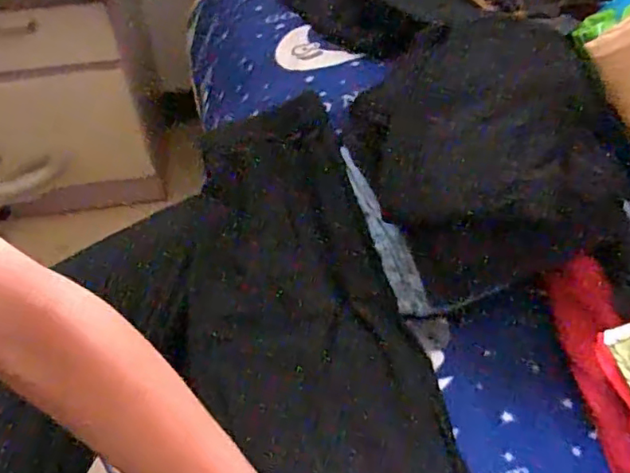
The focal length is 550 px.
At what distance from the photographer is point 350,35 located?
890 mm

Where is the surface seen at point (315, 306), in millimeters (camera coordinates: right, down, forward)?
(1, 79, 645)

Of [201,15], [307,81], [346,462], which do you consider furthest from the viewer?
[201,15]

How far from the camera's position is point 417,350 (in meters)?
0.613

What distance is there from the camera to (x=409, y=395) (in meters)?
0.589

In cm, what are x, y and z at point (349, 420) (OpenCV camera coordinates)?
(3.5, 18.8, 58.5)

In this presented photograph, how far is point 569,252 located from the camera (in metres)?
0.633

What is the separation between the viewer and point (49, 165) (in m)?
1.287

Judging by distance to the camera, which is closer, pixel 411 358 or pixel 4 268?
pixel 4 268

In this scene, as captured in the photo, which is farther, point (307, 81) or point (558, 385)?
point (307, 81)

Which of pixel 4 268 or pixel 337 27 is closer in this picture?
pixel 4 268

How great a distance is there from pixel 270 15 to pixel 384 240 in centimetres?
57.0

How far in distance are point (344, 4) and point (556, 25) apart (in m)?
0.338

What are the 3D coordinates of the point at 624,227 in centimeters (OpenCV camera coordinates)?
(35.1, -1.2, 62.7)

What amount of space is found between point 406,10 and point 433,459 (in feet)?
2.041

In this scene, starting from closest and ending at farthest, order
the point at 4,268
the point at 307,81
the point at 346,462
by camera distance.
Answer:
the point at 4,268
the point at 346,462
the point at 307,81

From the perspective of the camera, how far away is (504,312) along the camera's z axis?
2.061 feet

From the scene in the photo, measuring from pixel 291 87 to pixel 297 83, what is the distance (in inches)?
0.50

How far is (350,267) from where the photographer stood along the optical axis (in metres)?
0.647

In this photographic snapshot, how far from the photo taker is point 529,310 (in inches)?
24.59

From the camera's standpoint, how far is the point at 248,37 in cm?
99.5

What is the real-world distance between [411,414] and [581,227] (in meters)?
0.296

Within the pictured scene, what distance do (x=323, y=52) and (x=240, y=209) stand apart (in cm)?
32.3
